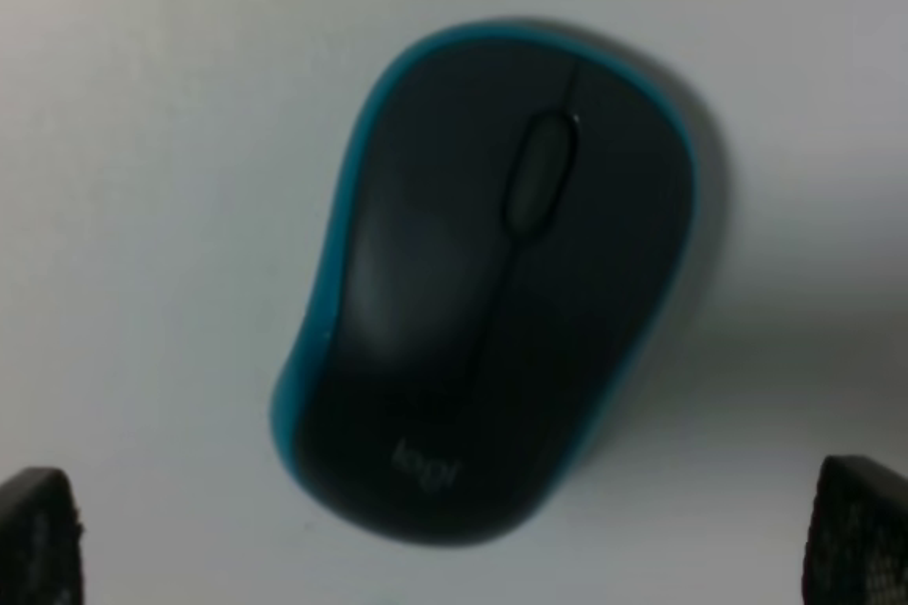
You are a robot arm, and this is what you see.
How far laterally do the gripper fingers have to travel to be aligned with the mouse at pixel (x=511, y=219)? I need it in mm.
right by 13 millimeters
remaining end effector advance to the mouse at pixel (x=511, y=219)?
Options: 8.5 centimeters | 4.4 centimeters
4.4 centimeters
